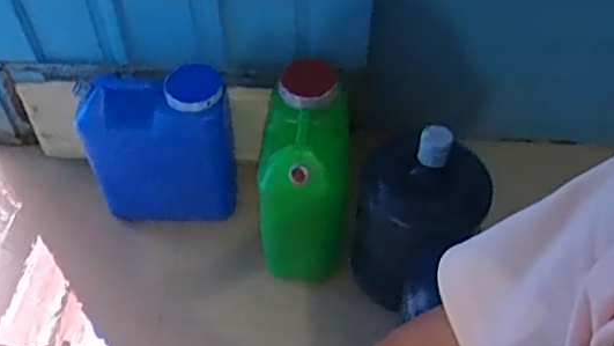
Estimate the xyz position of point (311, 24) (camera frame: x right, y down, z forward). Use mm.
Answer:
(11, -346, 1495)

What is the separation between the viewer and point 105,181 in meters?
1.452

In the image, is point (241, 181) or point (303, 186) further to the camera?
point (241, 181)

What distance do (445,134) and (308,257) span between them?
1.355 feet

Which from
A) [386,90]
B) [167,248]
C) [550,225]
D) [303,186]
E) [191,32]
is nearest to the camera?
[550,225]

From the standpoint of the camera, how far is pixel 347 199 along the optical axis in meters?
1.293

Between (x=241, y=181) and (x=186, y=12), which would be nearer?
(x=186, y=12)

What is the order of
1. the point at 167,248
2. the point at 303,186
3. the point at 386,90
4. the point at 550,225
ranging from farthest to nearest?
the point at 386,90 → the point at 167,248 → the point at 303,186 → the point at 550,225

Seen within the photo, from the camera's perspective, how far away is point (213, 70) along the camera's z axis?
1.441 meters

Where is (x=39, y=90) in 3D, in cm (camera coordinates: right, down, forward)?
(-62.3, -19.1, 148.2)

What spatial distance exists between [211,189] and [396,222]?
18.93 inches

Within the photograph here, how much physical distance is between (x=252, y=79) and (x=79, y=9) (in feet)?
1.332

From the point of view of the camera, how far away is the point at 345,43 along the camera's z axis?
5.307 feet

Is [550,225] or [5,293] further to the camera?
[5,293]

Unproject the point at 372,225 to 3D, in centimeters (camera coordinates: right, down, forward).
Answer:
(13.3, 10.5, 131.9)

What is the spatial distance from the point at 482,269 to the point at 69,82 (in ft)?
4.314

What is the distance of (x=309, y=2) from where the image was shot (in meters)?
1.414

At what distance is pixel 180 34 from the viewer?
1.417m

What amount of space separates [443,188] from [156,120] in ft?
1.952

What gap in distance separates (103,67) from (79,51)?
0.230ft

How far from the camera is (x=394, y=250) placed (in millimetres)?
1353

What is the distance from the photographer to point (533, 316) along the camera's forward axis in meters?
0.308

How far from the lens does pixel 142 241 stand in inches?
62.33
